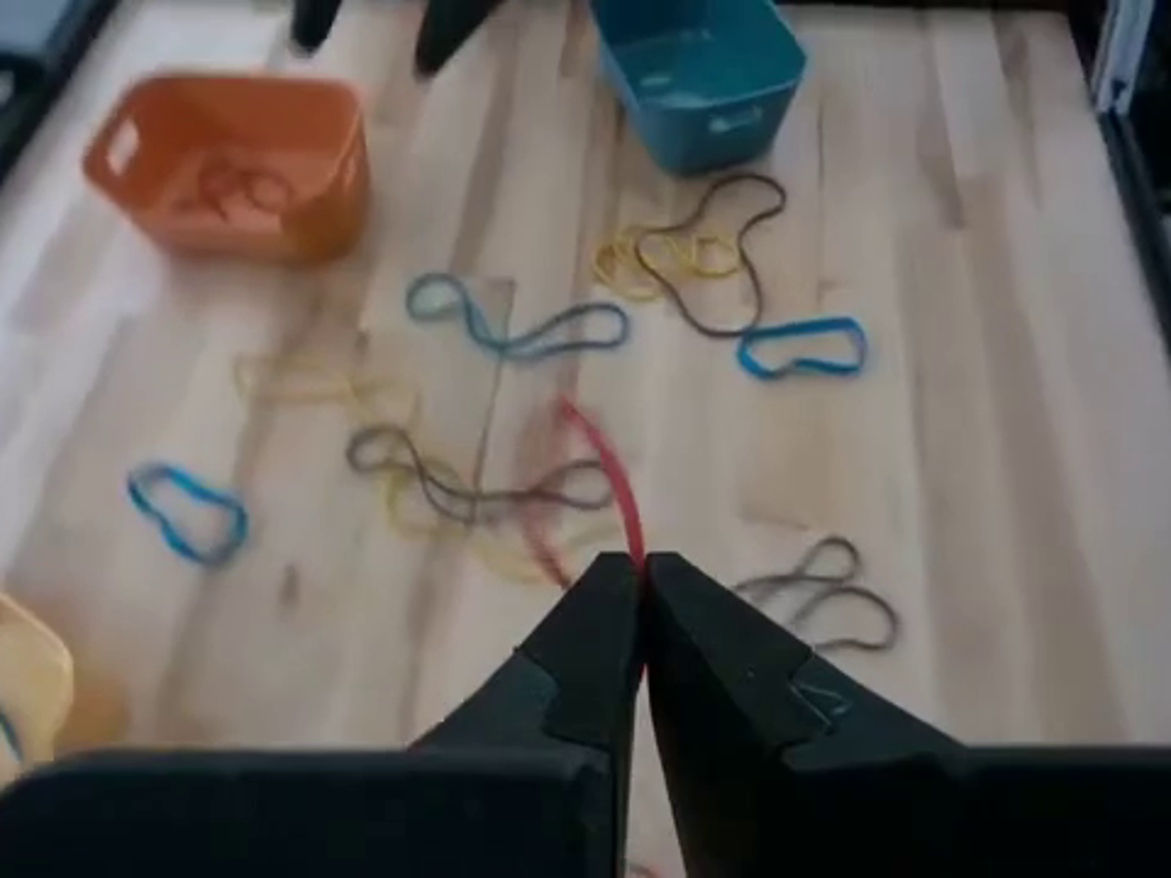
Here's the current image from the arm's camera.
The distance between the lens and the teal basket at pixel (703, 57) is 554 millimetres.
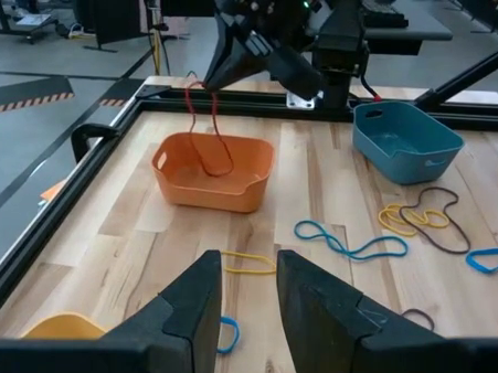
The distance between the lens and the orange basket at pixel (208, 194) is 452 millimetres.
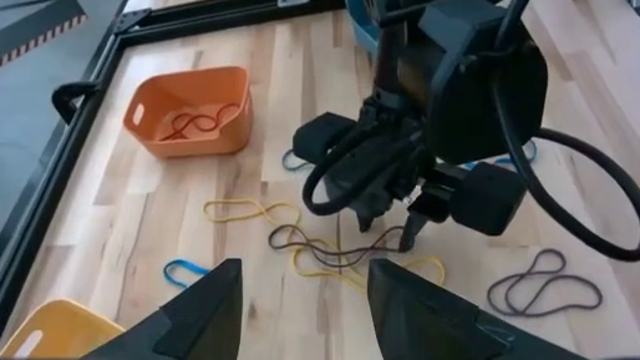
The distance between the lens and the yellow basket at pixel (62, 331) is 383 millimetres.
